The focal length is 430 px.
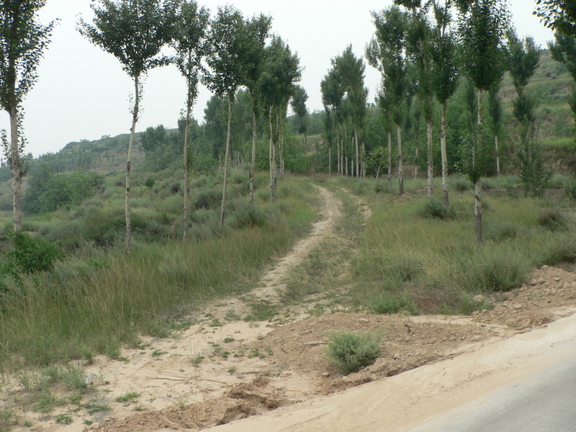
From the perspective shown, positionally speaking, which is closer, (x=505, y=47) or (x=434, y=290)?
(x=434, y=290)

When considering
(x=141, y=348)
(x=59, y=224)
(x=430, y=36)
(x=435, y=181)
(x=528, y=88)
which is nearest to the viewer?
(x=141, y=348)

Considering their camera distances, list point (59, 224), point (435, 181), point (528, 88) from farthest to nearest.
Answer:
point (528, 88)
point (435, 181)
point (59, 224)

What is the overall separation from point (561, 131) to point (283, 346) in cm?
4642

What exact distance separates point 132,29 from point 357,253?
11169mm

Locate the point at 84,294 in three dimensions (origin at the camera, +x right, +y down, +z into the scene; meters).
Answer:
(-4.01, 1.55, 8.57)

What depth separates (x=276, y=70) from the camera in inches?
977

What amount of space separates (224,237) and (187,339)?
8.51m

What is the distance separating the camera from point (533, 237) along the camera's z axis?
11516 mm

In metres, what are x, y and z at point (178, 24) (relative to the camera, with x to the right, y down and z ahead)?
(-4.10, -7.17, 16.25)

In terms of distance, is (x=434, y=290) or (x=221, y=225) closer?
(x=434, y=290)

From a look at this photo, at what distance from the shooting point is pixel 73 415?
445cm

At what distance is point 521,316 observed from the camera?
6.60 metres

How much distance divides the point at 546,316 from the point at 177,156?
68529 millimetres

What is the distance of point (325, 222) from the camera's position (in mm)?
19953

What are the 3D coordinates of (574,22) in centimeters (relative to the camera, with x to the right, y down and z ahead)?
(689, -465, 1046)

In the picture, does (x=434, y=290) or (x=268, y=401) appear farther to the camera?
(x=434, y=290)

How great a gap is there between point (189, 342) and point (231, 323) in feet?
3.92

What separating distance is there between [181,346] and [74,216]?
101 ft

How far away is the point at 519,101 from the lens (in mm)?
31609

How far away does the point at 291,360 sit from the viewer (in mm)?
5914

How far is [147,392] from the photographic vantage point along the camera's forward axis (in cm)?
499

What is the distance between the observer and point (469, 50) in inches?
481
